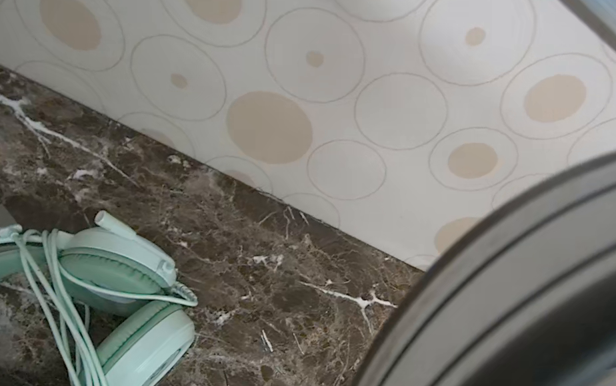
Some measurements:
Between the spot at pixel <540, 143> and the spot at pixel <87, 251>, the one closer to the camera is the spot at pixel <87, 251>.
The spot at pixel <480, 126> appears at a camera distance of 50.7cm.
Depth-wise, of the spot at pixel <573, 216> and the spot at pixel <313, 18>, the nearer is the spot at pixel <573, 216>.
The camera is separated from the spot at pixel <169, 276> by 42.7cm.
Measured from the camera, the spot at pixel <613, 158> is 6.9cm away.
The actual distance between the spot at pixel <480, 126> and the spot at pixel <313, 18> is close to 21.4cm.
